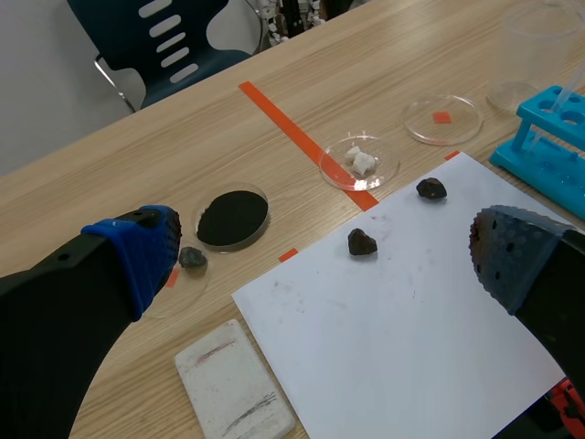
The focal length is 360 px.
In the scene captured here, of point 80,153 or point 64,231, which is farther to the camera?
point 80,153

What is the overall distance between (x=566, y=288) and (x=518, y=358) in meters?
0.240

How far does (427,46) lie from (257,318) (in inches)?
18.95

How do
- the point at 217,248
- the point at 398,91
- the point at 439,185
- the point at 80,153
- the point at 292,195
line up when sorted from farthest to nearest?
the point at 80,153
the point at 398,91
the point at 292,195
the point at 217,248
the point at 439,185

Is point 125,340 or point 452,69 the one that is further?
point 452,69

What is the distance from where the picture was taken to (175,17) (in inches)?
40.79

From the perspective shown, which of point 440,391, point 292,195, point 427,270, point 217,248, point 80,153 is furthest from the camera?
point 80,153

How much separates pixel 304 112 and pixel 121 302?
1.476 feet

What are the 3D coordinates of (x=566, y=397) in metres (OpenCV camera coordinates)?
(0.188, 0.120, 0.248)

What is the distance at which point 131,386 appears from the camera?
0.308 meters

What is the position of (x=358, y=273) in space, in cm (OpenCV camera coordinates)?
(5.9, 4.4, 33.6)

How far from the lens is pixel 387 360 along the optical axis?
28.5cm

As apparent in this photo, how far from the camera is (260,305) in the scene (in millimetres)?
333

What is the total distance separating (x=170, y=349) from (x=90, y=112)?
3.496ft

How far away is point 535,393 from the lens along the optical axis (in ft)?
0.833

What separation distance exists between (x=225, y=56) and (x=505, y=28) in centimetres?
98.9

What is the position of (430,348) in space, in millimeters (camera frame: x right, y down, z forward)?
(107, 98, 285)

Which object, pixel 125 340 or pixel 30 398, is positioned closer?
pixel 30 398

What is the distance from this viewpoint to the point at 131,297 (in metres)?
0.090

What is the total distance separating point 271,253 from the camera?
36.6 cm

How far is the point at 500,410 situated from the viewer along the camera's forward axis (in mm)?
252

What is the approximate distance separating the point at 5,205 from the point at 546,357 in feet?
2.117

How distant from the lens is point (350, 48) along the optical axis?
578mm
